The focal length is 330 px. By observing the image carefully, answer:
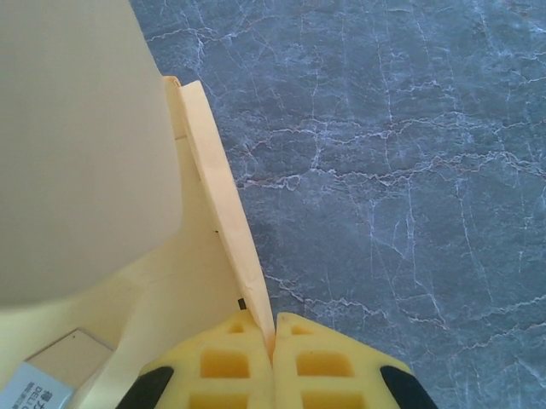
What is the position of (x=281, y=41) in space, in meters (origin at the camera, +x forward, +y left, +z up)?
(0.135, -0.002, 0.065)

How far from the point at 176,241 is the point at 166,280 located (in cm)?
1.3

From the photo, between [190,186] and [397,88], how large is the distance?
9.4cm

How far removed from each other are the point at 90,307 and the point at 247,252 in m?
0.058

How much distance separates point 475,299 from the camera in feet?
0.434

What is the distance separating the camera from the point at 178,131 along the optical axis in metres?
0.115

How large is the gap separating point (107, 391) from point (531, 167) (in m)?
0.184

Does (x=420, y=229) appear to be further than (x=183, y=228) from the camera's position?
Yes

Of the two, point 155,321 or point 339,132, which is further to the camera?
point 339,132

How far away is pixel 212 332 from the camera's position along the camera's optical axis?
7.7 centimetres

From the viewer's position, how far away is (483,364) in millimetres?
129

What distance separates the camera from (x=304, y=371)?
72 millimetres

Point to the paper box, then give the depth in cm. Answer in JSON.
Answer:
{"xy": [220, 204], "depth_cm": 9.2}

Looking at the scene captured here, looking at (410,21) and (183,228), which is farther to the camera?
(410,21)

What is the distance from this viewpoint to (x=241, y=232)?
91mm

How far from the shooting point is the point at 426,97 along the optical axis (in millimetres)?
141

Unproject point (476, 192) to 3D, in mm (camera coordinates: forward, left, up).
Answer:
(138, -84, 4)

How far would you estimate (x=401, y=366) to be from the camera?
2.50 inches
